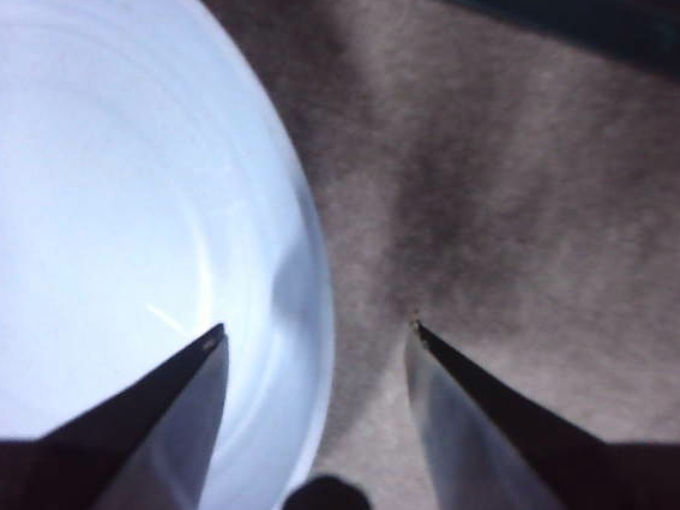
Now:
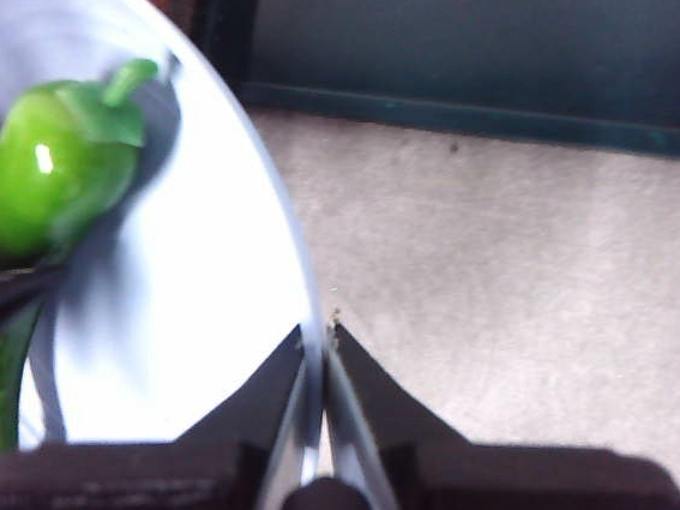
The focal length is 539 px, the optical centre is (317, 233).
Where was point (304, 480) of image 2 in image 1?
moved
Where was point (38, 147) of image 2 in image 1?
out of view
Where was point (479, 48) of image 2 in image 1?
out of view
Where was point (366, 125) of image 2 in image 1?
out of view
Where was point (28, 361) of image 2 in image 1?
out of view
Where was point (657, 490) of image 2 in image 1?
on the gripper
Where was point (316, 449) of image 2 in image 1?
moved
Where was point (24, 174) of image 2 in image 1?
out of view
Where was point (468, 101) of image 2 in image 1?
out of view
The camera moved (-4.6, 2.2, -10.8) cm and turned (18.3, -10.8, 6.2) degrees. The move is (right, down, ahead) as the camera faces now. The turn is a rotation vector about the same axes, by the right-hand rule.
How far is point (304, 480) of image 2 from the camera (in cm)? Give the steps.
Same point in image 1: it moved, so can't triangulate
Depth ≈ 11.5 cm
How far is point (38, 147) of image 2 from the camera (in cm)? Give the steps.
Same point in image 1: out of view, so can't triangulate
Depth ≈ 13.9 cm
